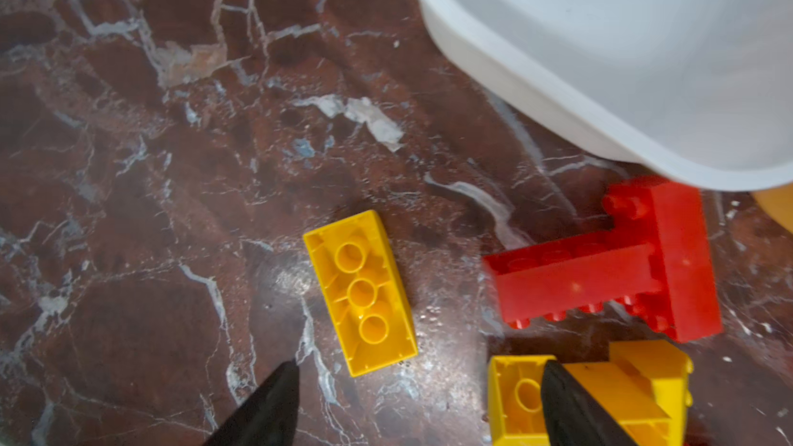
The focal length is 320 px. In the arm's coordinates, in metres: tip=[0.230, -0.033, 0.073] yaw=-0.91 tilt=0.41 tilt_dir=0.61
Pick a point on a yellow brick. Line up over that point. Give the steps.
Yellow brick: pixel (361, 293)
Where the gripper would land: (413, 307)
Gap right in the picture ~ -0.022 m
Gap up in the picture ~ 0.009 m
Picture right, in the arm's axes = (cos(yaw), sin(yaw)) = (cos(-0.91), sin(-0.91)) = (0.614, -0.790)
Picture up, in the arm's axes = (-sin(yaw), cos(yaw)) = (0.790, 0.614)
Move = gap right * picture right + gap up * picture up = -0.022 * (0.614, -0.790) + 0.009 * (0.790, 0.614) = (-0.006, 0.023) m
New position = tip + move = (0.230, -0.033) + (-0.006, 0.023) = (0.224, -0.010) m
Distance to move = sqrt((-0.006)**2 + 0.023**2) = 0.024 m
Already lined up (within 0.02 m)? 0.024 >= 0.02, so no
